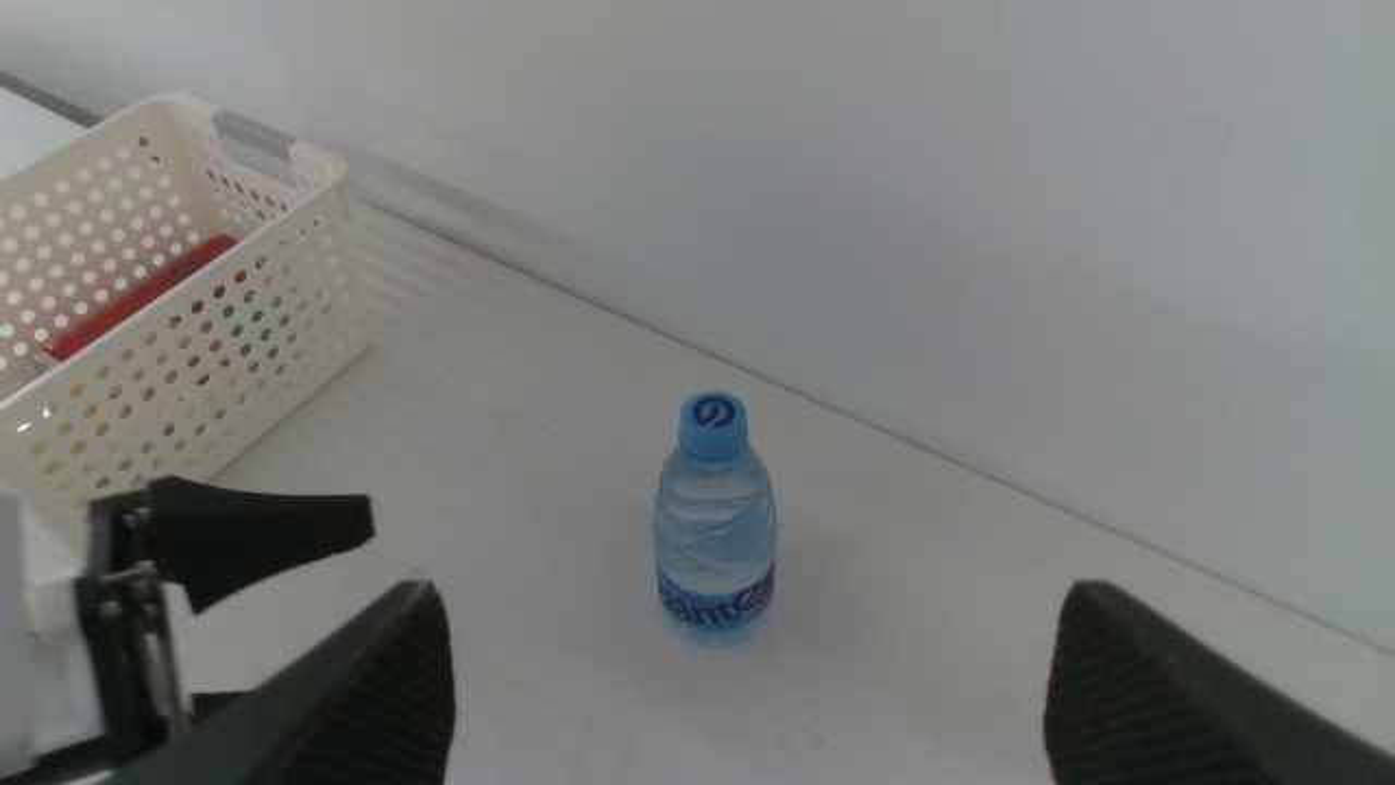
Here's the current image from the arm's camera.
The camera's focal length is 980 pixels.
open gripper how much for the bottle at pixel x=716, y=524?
Around 6 cm.

